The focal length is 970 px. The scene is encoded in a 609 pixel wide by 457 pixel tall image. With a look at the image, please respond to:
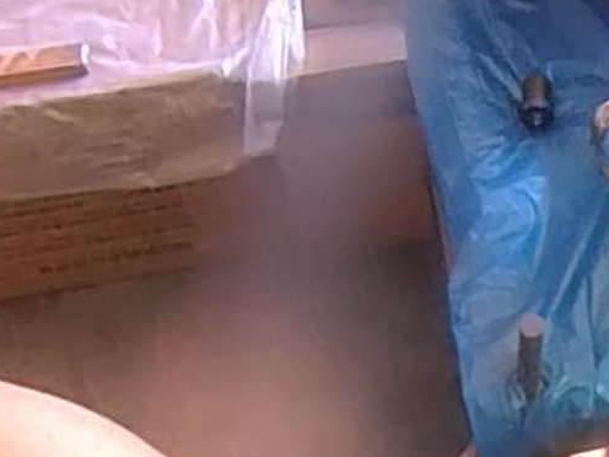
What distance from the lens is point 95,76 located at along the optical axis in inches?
50.08

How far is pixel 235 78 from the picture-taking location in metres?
1.222

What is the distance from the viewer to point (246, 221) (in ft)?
4.780

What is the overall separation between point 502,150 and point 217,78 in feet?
2.170

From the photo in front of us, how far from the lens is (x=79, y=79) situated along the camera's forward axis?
1.246 metres

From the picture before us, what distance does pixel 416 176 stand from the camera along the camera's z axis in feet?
4.456

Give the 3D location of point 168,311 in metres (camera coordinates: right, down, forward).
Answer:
(-0.187, 0.116, 1.525)

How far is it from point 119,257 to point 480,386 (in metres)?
1.037

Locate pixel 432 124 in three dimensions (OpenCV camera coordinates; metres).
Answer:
(0.084, -0.067, 0.634)

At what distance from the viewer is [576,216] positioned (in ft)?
1.904

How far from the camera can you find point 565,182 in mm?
601

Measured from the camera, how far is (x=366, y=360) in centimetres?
147.1

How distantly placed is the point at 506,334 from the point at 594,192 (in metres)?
0.117

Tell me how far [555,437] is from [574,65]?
0.255 m

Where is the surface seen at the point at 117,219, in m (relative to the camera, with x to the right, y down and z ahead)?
(-0.250, -0.018, 1.456)

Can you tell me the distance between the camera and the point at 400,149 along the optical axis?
1341 mm
